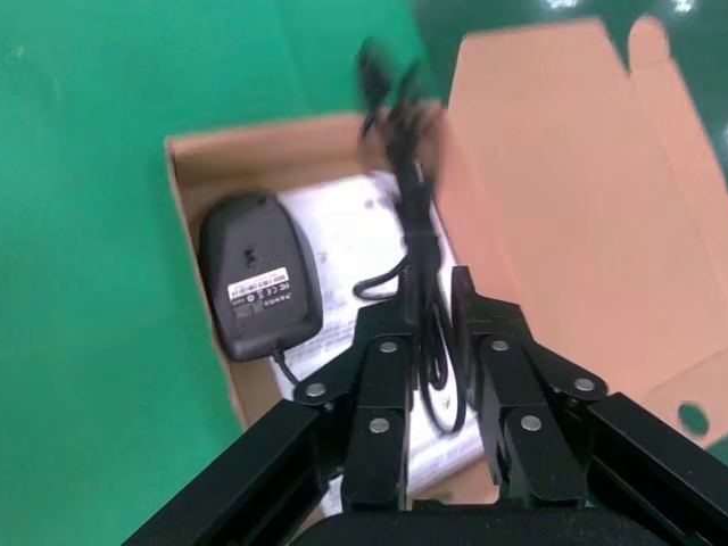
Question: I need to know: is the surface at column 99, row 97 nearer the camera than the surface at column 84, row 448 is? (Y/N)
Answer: N

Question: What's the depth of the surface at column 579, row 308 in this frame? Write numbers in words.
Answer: Three hundred nineteen millimetres

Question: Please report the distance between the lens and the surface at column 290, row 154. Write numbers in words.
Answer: Three hundred twenty-three millimetres

